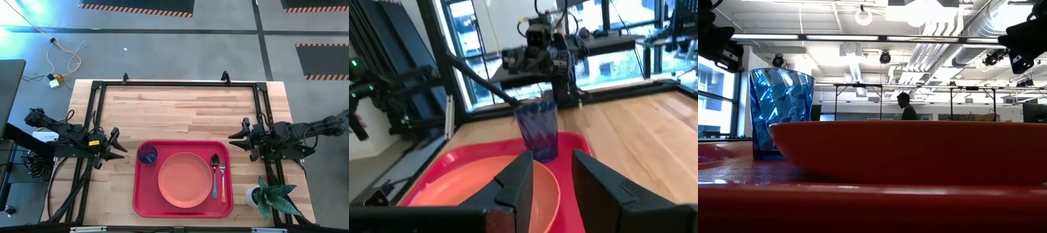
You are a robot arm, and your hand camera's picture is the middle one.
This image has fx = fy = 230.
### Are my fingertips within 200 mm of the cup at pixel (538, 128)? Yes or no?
no

